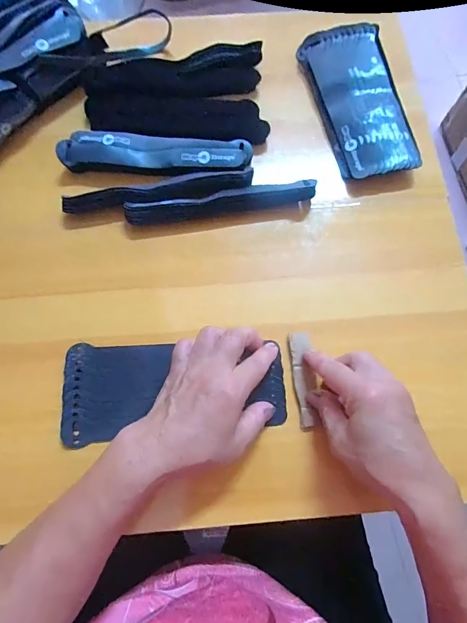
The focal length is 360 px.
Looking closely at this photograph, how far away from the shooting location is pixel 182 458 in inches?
10.31

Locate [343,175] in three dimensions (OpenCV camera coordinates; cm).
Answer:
(12.3, -15.2, 40.5)

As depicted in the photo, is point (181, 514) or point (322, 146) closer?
point (181, 514)

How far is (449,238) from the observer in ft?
1.260

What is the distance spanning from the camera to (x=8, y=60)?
387mm

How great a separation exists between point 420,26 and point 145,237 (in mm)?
1272

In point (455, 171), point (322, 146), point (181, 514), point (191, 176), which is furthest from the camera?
point (455, 171)

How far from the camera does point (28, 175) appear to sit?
1.337 feet

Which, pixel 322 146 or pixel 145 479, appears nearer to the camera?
pixel 145 479

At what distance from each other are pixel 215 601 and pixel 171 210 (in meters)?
0.350

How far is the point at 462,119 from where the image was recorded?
3.142ft

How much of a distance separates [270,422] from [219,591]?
13.8cm

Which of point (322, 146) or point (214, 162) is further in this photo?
point (322, 146)

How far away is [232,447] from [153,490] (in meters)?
0.077

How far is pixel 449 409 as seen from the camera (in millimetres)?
368

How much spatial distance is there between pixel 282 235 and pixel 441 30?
119.1 centimetres

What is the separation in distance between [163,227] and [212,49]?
0.740 feet

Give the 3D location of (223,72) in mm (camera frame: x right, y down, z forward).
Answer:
(-12, -283, 427)

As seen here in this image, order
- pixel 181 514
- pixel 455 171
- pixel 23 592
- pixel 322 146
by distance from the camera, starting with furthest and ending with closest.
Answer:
pixel 455 171, pixel 322 146, pixel 181 514, pixel 23 592

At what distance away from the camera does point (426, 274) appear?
385 mm

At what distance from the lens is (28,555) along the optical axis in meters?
0.243

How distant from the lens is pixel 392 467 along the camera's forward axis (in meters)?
0.247

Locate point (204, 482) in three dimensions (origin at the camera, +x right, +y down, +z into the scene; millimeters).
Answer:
(-25, 147, 311)
